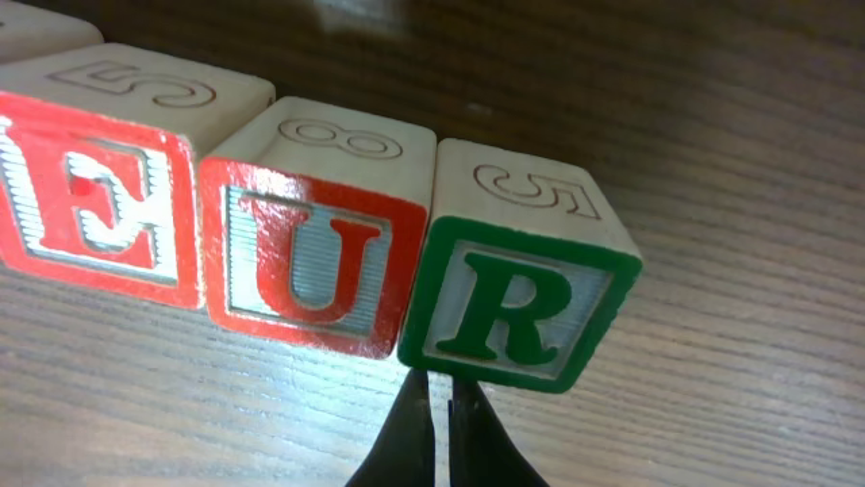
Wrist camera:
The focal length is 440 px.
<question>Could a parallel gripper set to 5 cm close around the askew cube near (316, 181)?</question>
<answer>Yep.</answer>
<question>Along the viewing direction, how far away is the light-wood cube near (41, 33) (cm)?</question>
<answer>Approximately 6.4 cm.</answer>
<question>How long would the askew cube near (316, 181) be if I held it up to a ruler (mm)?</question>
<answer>Approximately 41 mm.</answer>
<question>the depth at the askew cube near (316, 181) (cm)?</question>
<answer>Approximately 5.6 cm.</answer>
